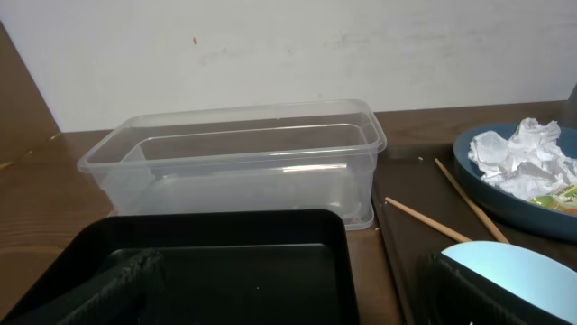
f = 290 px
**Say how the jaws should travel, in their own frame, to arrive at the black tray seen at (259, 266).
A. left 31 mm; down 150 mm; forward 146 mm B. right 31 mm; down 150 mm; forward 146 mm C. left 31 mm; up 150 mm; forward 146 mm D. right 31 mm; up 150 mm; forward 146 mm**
A.

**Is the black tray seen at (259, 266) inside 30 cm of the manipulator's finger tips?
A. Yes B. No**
A.

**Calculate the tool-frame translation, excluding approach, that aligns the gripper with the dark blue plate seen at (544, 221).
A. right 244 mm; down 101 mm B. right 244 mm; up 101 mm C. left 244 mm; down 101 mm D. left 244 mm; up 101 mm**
A.

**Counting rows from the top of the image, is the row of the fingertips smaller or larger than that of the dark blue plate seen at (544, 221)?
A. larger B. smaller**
A.

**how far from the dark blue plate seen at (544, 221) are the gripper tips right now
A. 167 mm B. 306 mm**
B.

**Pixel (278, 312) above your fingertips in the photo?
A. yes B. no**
B.

